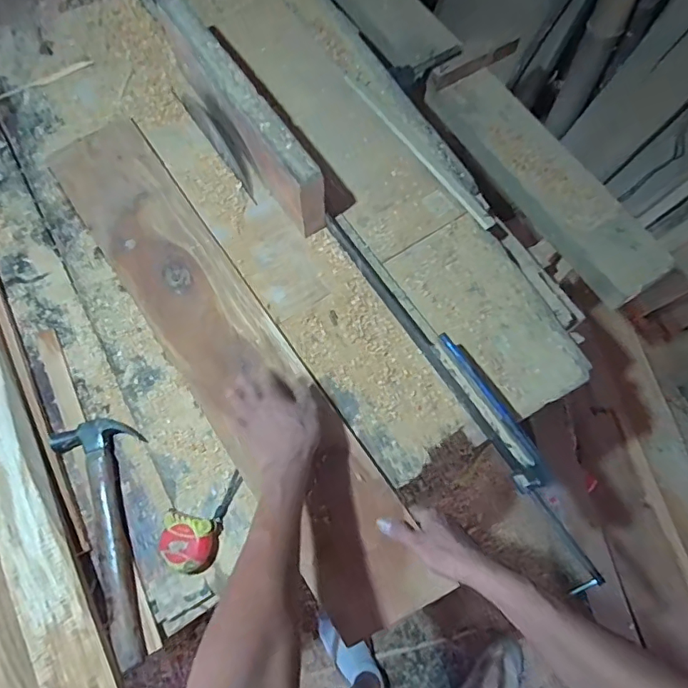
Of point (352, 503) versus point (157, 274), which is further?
point (157, 274)

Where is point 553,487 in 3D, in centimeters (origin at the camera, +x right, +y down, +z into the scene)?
(58.0, 39.6, 140.8)

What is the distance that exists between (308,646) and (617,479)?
95.1 centimetres

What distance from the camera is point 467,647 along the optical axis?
51.83 inches

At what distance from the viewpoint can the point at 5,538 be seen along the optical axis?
0.659 metres

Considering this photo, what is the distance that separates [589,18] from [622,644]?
155.9cm

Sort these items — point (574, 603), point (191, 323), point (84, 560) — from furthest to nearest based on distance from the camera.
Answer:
1. point (574, 603)
2. point (191, 323)
3. point (84, 560)

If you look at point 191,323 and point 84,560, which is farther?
point 191,323

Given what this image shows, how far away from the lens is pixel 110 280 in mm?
840

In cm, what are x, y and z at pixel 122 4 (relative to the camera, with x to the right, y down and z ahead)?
(-45.8, -70.2, 105.2)

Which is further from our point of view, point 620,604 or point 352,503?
point 620,604

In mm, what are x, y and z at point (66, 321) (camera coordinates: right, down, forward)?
(-451, -37, 827)

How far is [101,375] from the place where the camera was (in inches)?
31.36

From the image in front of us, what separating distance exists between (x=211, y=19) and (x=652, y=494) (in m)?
1.608

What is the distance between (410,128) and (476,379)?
500mm

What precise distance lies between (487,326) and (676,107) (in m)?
1.022

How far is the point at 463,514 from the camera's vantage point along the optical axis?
1.428 meters

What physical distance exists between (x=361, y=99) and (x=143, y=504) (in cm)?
78.7

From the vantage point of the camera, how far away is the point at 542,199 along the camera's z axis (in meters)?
1.037

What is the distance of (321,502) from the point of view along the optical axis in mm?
710

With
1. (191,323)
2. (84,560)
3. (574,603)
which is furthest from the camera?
(574,603)

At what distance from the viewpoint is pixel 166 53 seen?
3.287 feet

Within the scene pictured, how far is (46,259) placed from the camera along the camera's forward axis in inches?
33.97
